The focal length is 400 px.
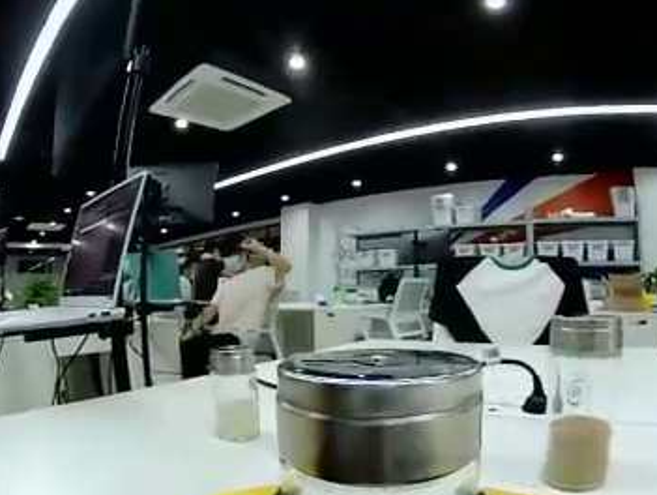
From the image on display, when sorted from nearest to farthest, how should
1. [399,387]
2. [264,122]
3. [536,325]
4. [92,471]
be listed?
1. [399,387]
2. [92,471]
3. [536,325]
4. [264,122]

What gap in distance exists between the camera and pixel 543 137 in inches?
167.90

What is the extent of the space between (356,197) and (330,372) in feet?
21.366

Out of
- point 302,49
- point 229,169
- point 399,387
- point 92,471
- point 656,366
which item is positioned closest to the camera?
point 399,387

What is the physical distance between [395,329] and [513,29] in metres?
2.655

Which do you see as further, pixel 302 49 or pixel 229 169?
pixel 229 169

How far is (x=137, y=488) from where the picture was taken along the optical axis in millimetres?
230

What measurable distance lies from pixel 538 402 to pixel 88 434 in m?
0.496

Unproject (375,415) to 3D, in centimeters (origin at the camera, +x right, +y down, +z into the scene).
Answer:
(0.9, 3.3, 7.3)

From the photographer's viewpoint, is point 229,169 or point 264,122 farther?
point 229,169

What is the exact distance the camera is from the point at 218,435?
13.89 inches

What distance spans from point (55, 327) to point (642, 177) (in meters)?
5.497

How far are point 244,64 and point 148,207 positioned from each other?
1.739m

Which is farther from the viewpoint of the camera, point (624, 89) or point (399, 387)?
point (624, 89)

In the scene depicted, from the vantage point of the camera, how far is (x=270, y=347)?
2.502m

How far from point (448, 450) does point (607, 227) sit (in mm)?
5210

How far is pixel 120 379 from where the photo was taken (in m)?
0.700

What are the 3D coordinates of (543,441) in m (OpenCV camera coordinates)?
(0.192, 0.171, 0.285)

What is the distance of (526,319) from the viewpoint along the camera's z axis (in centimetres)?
98.8

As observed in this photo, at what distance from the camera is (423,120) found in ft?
14.028

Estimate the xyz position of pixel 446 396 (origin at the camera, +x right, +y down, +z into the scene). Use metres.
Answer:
(0.024, 0.031, 0.075)

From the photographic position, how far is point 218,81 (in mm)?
2769

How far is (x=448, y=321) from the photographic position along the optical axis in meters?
1.059
